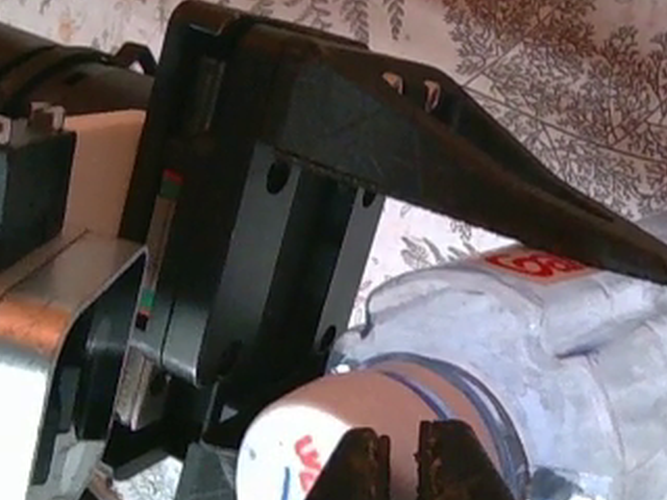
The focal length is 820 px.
Between the labelled bottle seen at <603, 384> and the white cap seen at <394, 394>, which has the larger pixel column number, counting from the image's left edge: the white cap seen at <394, 394> or the labelled bottle seen at <603, 384>? the labelled bottle
As a diptych made by cutting this image in two, which panel shows the labelled bottle seen at <603, 384>, right or left? right
